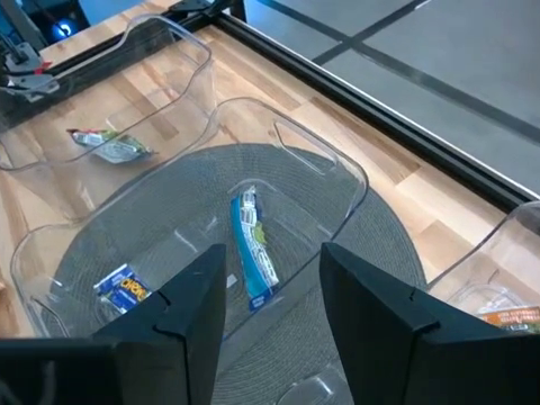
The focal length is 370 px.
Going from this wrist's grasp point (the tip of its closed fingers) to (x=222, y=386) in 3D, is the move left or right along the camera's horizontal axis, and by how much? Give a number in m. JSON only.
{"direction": "left", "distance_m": 0.044}

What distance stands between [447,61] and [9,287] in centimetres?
203.4

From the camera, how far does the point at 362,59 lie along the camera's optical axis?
1926 millimetres

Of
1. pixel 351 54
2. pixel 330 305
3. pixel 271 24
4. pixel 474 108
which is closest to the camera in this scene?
pixel 330 305

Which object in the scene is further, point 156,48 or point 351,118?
point 156,48

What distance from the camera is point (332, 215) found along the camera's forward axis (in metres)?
0.393

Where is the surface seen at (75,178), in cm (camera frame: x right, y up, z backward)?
(-21.9, 2.7, -39.9)

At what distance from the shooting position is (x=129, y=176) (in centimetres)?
44.9

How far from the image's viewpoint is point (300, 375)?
0.998 ft

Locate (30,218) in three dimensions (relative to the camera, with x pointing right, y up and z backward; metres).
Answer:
(-0.291, -0.020, -0.427)

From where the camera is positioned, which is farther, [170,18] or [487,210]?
[170,18]

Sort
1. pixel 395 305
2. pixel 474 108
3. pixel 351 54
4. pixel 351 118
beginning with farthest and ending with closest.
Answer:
pixel 351 54, pixel 474 108, pixel 351 118, pixel 395 305

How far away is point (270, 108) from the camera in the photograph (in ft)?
1.640

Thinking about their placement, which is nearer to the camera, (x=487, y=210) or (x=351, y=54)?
(x=487, y=210)

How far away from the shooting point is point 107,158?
0.406 m

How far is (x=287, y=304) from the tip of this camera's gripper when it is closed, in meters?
0.243

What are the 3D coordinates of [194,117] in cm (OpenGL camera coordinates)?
(-10.6, 11.8, -50.3)

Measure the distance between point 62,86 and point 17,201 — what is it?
0.213m

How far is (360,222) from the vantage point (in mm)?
385

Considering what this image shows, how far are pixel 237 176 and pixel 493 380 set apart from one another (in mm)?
400

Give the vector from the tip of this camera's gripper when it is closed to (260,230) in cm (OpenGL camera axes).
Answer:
(-1.4, -0.9, -25.9)

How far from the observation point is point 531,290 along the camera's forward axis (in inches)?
13.02

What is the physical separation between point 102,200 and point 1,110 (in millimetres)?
196

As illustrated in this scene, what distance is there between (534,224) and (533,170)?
1319mm

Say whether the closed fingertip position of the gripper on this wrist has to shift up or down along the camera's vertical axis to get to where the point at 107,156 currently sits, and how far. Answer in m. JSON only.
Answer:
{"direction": "up", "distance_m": 0.070}

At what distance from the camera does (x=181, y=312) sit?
0.065 meters

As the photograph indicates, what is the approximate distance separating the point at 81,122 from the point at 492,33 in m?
2.153
